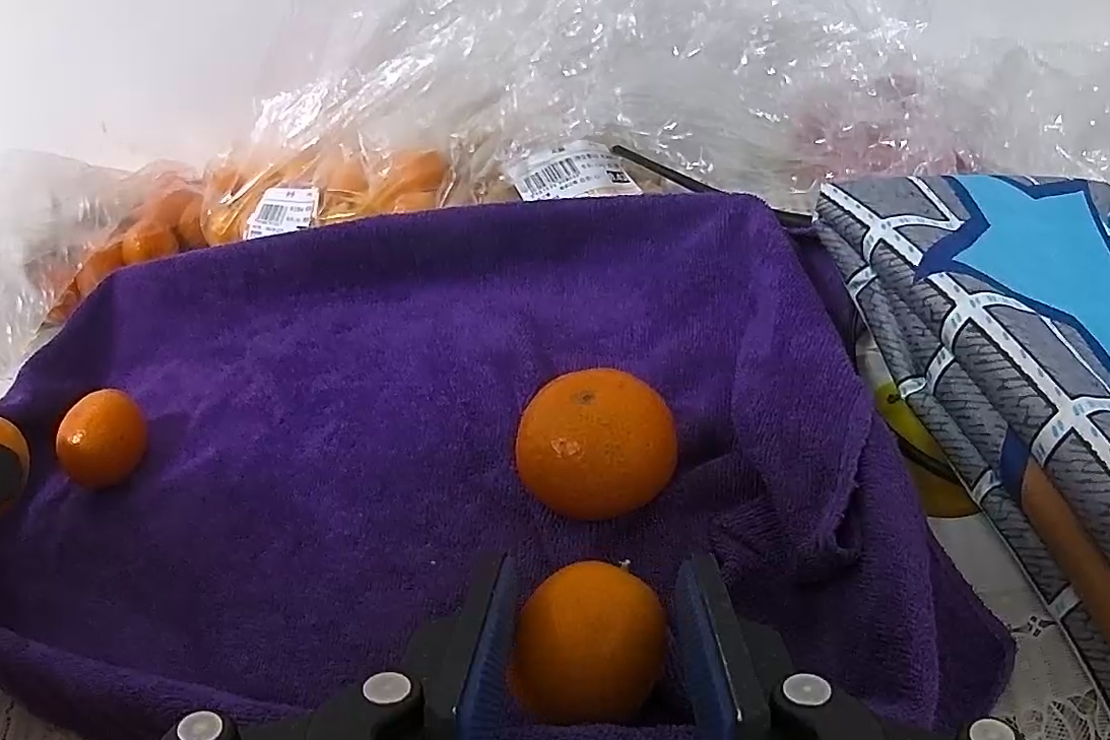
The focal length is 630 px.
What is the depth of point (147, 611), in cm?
15.0
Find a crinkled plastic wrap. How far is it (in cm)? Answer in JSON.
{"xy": [749, 49], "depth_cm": 29.0}
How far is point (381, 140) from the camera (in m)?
0.31
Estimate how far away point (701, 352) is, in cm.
21.0
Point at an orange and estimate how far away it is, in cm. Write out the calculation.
Location: (597, 448)
Opposite edges: (515, 457), (674, 431)
Span in pixels = √((674 - 515)² + (457 - 431)²) = 161 px
Actual span ≈ 4.1 cm
Depth = focal length × actual span / span in pixels = 630 × 4.1 / 161 = 16.0 cm
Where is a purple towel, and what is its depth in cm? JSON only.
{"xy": [332, 388], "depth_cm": 21.8}
